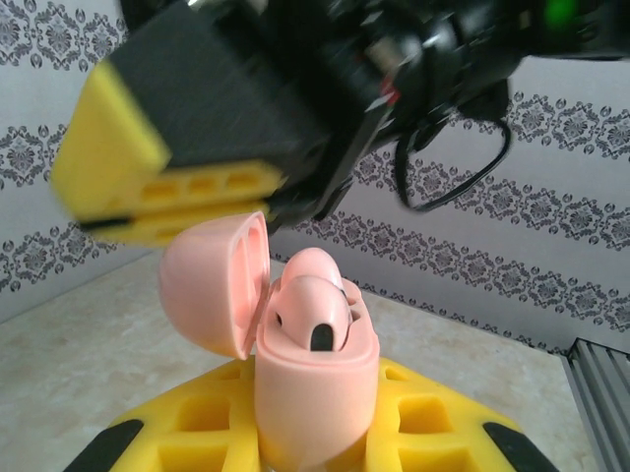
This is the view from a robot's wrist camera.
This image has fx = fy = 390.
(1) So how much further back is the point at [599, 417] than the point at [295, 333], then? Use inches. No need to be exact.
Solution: approx. 18 inches
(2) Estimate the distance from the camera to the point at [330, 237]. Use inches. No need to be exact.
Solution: approx. 31 inches
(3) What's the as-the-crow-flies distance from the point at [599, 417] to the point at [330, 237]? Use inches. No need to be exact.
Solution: approx. 20 inches
